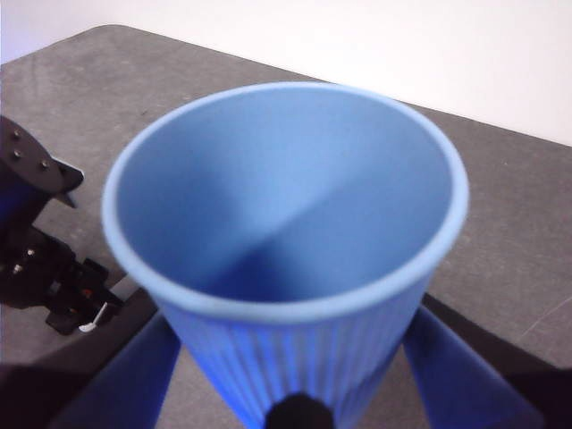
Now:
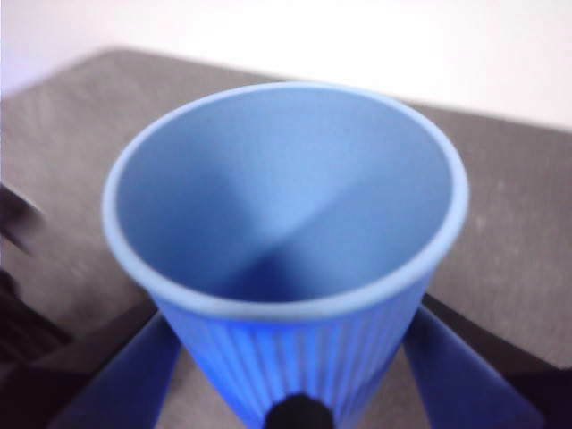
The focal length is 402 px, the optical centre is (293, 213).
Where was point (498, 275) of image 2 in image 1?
[452, 259]
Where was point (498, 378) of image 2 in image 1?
on the gripper
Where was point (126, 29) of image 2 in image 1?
[122, 8]
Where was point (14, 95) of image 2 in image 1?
[11, 65]
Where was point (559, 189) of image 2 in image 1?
[513, 188]
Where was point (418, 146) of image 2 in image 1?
moved
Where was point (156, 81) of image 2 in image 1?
[151, 62]
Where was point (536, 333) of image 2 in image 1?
[479, 308]
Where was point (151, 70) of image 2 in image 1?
[146, 50]
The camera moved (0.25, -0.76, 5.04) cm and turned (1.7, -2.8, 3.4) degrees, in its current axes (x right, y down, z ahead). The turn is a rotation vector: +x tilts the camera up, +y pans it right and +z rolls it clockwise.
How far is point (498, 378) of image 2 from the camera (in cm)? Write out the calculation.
In image 1: it moves with the camera, so can't triangulate
Estimated depth ≈ 7.9 cm
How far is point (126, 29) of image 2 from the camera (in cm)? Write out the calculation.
In image 1: (122, 8)
Lens distortion: small
Corrected for the turn = (122, 8) rotated by (-1.7, 2.8, -3.4) degrees = (136, 36)
Shift in x = 136 − 126 = 10 px
Pixels from centre = 136 − 293 = -157 px
Depth = (focal length × move right − pixels from centre × move ahead) / shift = (402 × 0.25 − (-157) × 5.04) / 10 = (100.5 − (-791.28)) / 10 = 891.78 / 10 = 89.2 cm
